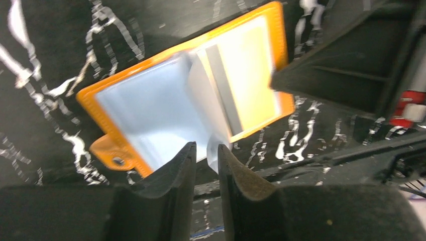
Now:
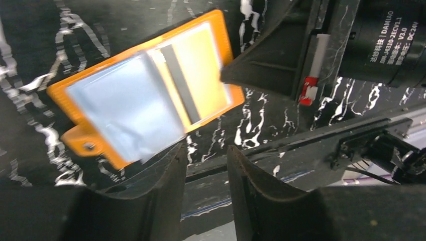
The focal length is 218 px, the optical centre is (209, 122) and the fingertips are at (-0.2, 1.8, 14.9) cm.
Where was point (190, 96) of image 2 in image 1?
[233, 105]
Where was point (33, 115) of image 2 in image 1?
[57, 123]
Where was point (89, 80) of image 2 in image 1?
[120, 86]
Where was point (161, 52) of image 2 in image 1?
[205, 53]
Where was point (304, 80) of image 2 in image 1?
[401, 95]
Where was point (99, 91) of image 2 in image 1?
[130, 98]
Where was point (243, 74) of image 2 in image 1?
[301, 81]
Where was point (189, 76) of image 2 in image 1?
[234, 81]
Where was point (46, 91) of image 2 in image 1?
[75, 96]
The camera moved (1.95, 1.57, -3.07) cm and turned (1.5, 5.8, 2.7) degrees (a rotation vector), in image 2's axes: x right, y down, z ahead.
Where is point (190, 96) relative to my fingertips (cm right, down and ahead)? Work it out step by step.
Same point in image 1: (233, 105)
Lens distortion: small
With the camera's turn undone = (233, 105) rotated by (-1.5, -5.8, -2.7) degrees = (210, 110)
Disparity in x = 210 - 190 = 20 px
Pixels from centre = 210 - 209 = 1 px
Depth = (focal length × move right - pixels from centre × move ahead) / disparity = (218 × 1.95 - 1 × (-3.07)) / 20 = (425.1 - (-3.07)) / 20 = 428.17 / 20 = 21.4 cm
Right of the camera = (x - centre x) × depth / focal length = (190 - 209) × 21.4 / 218 = -1.9 cm
Down from the camera = (y - centre y) × depth / focal length = (96 - 122) × 21.4 / 218 = -2.6 cm
From the fingertips = (right, down, depth) - fingertips = (-1.9, -2.6, 21.4) - (-0.2, 1.8, 14.9) = (-1.7, -4.4, 6.5) cm
Between the fingers? no
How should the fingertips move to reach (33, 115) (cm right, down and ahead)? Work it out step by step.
Same point in image 1: (57, 123)
Lens distortion: small
With the camera's turn undone = (57, 123) rotated by (-1.5, -5.8, -2.7) degrees = (22, 137)
Disparity in y = 137 - 115 = 22 px
Pixels from centre = 137 - 122 = 15 px
Depth = (focal length × move down - pixels from centre × move ahead) / disparity = (218 × 1.57 - 15 × (-3.07)) / 22 = (342.26 - (-46.05)) / 22 = 388.31 / 22 = 17.7 cm
Right of the camera ≈ -14.5 cm
Down from the camera ≈ -0.6 cm
From the fingertips = (right, down, depth) - fingertips = (-14.5, -0.6, 17.7) - (-0.2, 1.8, 14.9) = (-14.3, -2.4, 2.8) cm
Between the fingers? no
